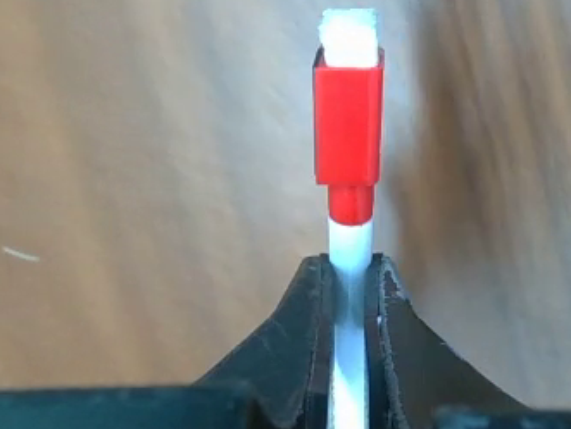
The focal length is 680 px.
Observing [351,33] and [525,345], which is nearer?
[351,33]

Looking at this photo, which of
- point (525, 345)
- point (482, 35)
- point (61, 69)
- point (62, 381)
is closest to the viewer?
point (482, 35)

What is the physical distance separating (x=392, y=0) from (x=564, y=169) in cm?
6.1

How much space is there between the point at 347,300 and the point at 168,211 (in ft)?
0.302

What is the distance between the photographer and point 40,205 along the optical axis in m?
0.224

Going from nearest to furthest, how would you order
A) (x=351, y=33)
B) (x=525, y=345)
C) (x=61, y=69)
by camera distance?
(x=351, y=33), (x=525, y=345), (x=61, y=69)

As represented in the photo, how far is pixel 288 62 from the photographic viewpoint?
0.181 m

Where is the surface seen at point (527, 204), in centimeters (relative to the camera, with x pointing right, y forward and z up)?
(6.3, 17.1, 0.3)

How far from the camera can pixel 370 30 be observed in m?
0.109

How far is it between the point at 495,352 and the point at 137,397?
168 mm

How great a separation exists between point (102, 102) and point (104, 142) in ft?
0.039

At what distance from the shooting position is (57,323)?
0.779 ft

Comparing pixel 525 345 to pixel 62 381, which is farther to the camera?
pixel 62 381

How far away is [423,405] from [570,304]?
0.120m

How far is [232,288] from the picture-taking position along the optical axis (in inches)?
8.27

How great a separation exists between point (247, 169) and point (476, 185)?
0.064 m

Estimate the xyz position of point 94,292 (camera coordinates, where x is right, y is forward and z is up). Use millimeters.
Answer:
(-61, 228, -25)

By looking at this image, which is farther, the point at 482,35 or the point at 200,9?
the point at 200,9

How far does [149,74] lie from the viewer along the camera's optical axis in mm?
196

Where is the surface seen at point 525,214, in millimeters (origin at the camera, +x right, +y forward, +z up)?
(63, 173, 0)

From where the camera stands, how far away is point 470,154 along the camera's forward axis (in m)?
0.172

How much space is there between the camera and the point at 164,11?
0.617 feet

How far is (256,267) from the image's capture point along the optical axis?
0.205 metres
